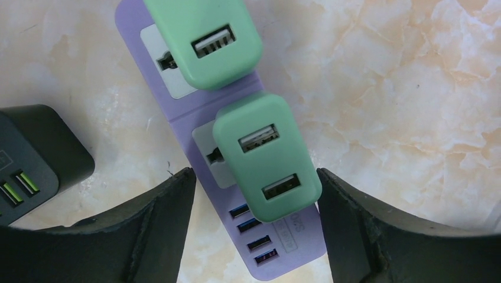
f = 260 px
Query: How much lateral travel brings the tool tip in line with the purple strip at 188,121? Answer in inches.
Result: That's 1.2 inches to the left.
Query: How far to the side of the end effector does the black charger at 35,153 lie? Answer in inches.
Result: Just about 4.0 inches to the left.
